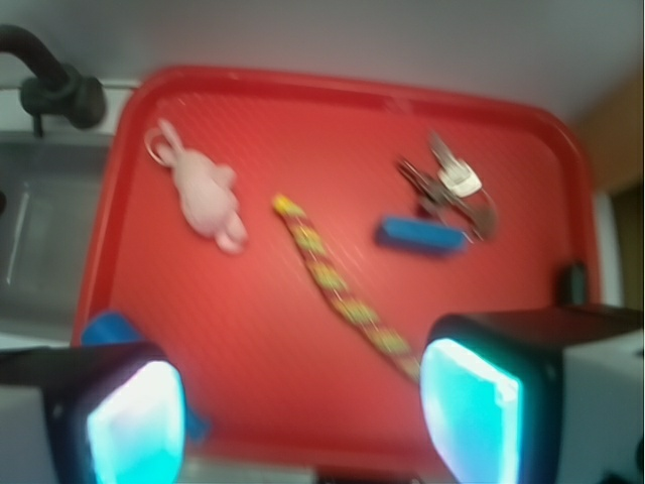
Query: How far from point [331, 205] is point [563, 288] (mm)?
Result: The distance is about 199 mm.
Query: depth of point [331, 205]
(in mm)
Result: Maybe 269 mm.
Query: Straight-line distance, point [409, 135] to point [532, 290] (mm)?
Result: 165 mm
Query: Guess how far point [563, 288] is from the lens. (in mm)
Result: Approximately 254 mm.
Query: Order point [415, 386] and point [409, 135] by distance to the camera: which is closest?
Result: Pretty sure it's point [415, 386].
Query: From where this photo was taken, how far away is point [106, 178] (mm)?
Result: Its depth is about 253 mm.
Query: What's the depth of point [57, 55] in this frame (mm)?
Result: Around 260 mm.
